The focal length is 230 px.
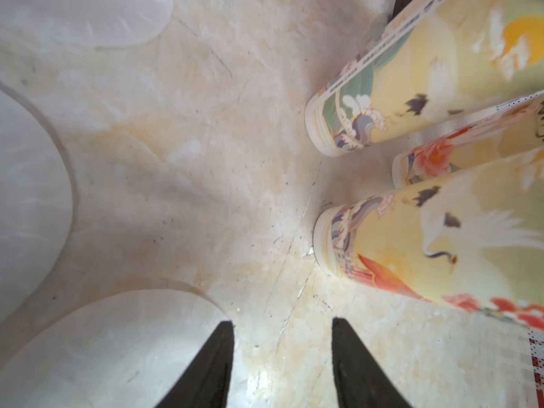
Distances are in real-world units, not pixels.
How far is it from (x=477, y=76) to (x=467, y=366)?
15.05 inches

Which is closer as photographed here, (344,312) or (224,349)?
(224,349)

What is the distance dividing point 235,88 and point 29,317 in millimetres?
169

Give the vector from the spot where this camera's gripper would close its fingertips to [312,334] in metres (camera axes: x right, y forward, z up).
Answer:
(0.029, 0.089, -0.049)

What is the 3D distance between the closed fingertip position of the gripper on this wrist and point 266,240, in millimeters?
83

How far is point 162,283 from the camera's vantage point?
0.447 feet

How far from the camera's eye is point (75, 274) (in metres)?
0.118

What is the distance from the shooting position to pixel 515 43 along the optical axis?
0.093 meters

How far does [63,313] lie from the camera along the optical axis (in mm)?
113

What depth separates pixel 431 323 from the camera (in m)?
0.276

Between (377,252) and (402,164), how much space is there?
0.575 feet

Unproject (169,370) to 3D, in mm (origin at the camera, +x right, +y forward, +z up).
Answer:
(-56, 131, -86)

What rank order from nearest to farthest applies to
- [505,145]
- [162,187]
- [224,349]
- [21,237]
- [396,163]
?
1. [224,349]
2. [21,237]
3. [162,187]
4. [505,145]
5. [396,163]

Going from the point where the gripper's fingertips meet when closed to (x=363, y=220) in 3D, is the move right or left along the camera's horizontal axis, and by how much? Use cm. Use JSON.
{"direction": "right", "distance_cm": 5.9}

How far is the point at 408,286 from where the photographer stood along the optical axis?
128 mm

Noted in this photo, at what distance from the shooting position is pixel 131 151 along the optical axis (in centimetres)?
13.7

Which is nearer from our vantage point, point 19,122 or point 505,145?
point 19,122

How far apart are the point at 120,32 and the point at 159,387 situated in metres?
0.191

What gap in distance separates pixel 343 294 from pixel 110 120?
21.3 cm

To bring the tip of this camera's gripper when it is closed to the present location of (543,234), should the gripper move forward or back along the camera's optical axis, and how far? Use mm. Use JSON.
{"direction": "back", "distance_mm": 17}

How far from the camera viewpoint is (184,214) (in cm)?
14.7

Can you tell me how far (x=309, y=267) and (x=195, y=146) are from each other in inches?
4.92

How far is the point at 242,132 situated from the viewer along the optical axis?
177mm

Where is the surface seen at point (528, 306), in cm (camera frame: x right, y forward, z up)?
(10.0, 8.5, -3.7)

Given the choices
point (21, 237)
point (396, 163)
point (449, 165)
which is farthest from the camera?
point (396, 163)

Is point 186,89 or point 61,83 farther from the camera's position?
point 186,89

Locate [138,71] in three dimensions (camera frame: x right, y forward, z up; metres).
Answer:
(-0.082, 0.145, 0.077)
